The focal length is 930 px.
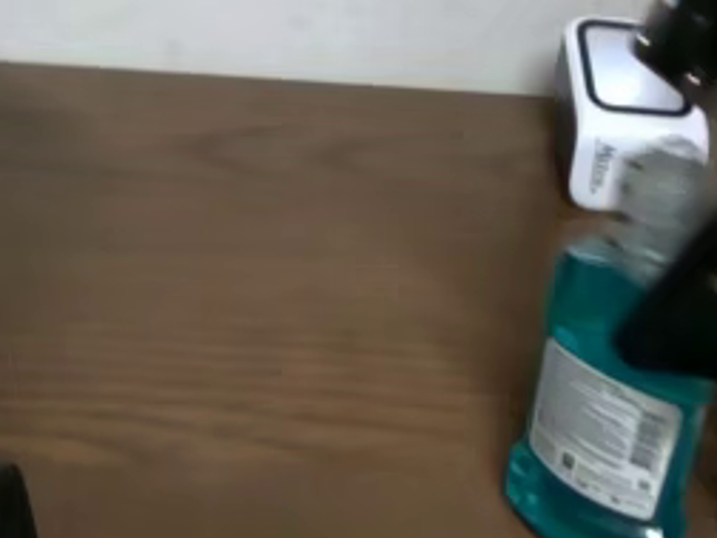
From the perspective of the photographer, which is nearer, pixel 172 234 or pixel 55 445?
pixel 55 445

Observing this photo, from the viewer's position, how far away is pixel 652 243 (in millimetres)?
303

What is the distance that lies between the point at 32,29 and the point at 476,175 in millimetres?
327

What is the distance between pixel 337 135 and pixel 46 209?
19.2 cm

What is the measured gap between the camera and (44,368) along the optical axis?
452 mm

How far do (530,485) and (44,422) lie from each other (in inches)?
8.38

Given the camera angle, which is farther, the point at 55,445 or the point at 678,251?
the point at 55,445

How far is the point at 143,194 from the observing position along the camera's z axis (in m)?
0.563

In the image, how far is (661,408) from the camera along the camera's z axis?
31.9 cm

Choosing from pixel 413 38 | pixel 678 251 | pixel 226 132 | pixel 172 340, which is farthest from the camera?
pixel 413 38

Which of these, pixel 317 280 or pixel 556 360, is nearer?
pixel 556 360

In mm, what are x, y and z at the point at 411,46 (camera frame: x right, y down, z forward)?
(40, -165, 675)

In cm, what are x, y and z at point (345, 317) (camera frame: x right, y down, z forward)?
(-0.5, 2.4, 49.3)

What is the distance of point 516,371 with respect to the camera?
18.57 inches

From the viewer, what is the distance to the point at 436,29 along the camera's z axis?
2.187ft

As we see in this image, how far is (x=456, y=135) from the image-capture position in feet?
2.122

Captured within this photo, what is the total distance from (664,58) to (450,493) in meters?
0.227

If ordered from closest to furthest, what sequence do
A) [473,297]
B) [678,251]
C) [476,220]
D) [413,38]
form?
[678,251], [473,297], [476,220], [413,38]

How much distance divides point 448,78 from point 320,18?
0.107 metres

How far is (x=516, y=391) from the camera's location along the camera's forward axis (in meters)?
0.461

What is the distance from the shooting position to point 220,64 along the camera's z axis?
682 millimetres

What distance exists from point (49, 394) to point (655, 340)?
0.910 ft

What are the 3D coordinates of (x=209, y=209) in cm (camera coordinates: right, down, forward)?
(-8.6, -3.6, 55.8)
